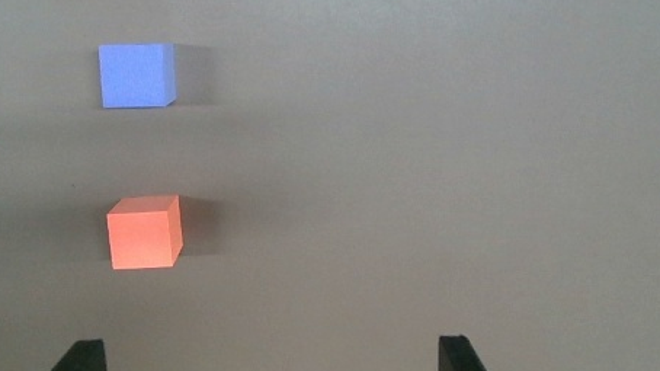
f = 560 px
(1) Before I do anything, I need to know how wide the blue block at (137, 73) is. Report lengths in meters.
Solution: 0.068 meters
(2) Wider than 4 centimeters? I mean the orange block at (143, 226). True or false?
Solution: True
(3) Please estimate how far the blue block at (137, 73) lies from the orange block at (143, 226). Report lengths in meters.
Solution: 0.154 meters
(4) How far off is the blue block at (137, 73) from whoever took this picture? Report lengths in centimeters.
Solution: 54.0 centimeters
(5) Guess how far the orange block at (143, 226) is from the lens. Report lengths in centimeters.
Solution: 57.0 centimeters
